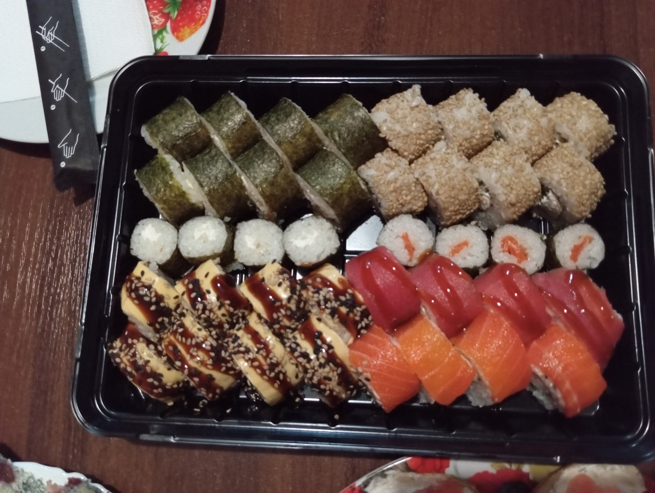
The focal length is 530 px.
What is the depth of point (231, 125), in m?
0.305
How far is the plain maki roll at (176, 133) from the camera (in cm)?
32.2
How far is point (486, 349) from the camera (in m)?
0.297
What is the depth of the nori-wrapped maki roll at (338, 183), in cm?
33.5
